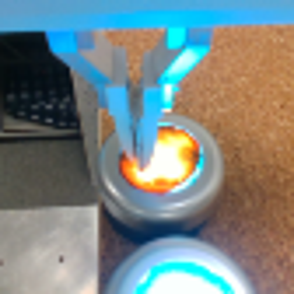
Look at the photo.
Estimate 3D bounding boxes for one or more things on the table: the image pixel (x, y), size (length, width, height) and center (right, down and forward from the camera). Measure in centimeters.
- round grey button device: [194, 197]; [6.4, 5.8, 4.1]; [0.7, 2.1, 20.0] cm

